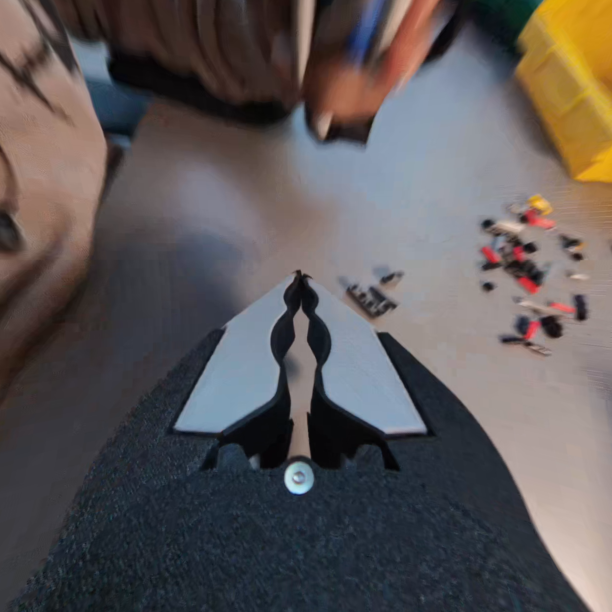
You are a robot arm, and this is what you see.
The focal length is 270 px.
**Question:** Work out whether point column 334, row 154 or point column 298, row 264 is the more distant one.
**Answer:** That would be point column 334, row 154.

**Question:** Work out whether point column 577, row 410 or point column 403, row 84 is the more distant one.
**Answer:** That would be point column 403, row 84.

**Question:** Work out whether point column 559, row 307 or point column 148, row 384 is the more distant one.
**Answer:** That would be point column 559, row 307.

**Question:** Point column 238, row 149 — depth?
**Answer:** 0.233 m, roughly.

**Question:** Quick check: how far is point column 577, row 410 from point column 298, row 264?
**Answer:** I'd say 0.220 m.

